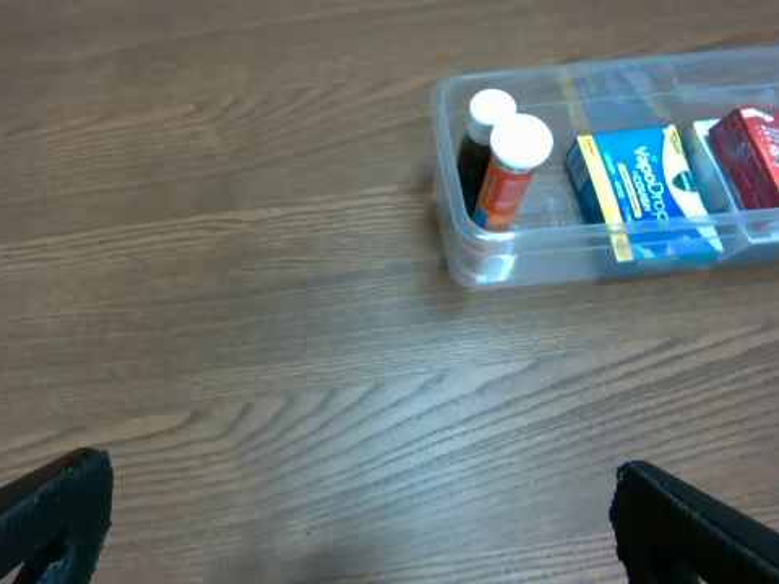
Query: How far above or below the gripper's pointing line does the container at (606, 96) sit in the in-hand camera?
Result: up: 3.2 cm
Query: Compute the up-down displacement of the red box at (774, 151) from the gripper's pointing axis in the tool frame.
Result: up: 0.2 cm
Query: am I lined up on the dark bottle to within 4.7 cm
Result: no
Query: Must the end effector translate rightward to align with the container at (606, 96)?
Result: yes
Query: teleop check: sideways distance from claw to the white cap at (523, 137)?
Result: right: 9.1 cm
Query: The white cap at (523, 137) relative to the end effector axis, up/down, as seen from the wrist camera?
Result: up: 2.1 cm
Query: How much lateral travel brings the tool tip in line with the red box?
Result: right: 28.5 cm
